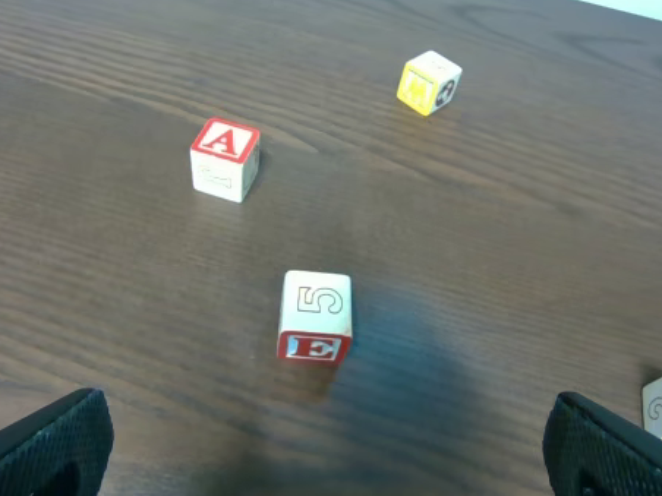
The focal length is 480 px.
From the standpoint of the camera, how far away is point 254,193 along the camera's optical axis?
277 millimetres

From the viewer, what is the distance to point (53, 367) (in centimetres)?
20.0

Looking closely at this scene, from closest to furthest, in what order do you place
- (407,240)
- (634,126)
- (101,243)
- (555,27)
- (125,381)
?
(125,381) → (101,243) → (407,240) → (634,126) → (555,27)

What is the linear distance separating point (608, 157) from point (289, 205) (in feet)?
0.816

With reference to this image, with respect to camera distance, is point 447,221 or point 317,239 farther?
point 447,221

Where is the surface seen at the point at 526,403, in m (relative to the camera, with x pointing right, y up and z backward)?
(0.093, -0.074, -0.227)

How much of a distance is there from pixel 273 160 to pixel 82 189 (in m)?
0.110

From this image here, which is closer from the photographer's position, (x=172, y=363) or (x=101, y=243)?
(x=172, y=363)

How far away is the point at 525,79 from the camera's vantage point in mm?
402

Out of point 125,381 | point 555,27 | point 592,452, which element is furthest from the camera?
point 555,27

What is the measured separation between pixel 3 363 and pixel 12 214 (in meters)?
0.084

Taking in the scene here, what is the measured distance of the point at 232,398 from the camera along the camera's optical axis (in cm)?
20.5

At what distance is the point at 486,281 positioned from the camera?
0.874 feet

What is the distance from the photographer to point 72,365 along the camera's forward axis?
0.664 feet

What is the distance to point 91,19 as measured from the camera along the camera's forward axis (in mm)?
356

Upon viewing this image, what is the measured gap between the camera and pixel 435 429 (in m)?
0.211

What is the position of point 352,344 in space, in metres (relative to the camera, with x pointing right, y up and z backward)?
(0.010, -0.047, -0.230)

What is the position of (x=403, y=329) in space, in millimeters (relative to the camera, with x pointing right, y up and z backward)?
(36, -41, -239)

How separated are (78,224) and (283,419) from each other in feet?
0.481

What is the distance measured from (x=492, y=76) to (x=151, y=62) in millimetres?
270

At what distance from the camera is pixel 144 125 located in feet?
0.973

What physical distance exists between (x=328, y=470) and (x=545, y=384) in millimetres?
116

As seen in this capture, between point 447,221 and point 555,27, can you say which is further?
point 555,27
